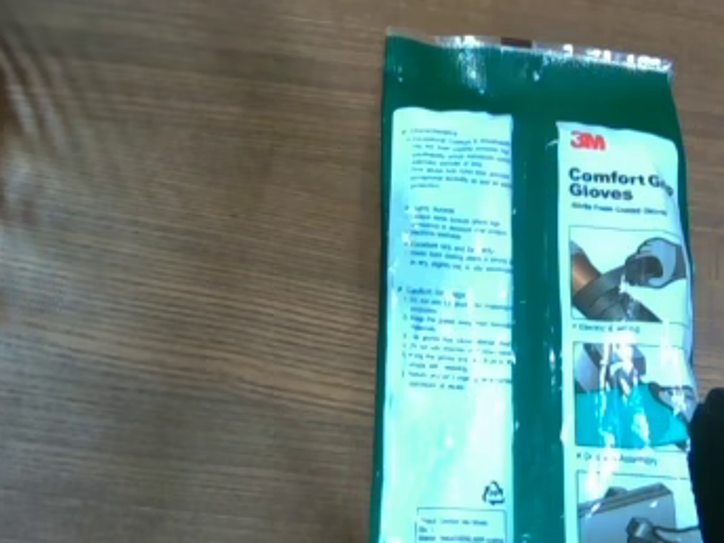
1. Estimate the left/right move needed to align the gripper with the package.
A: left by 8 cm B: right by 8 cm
B: right by 8 cm
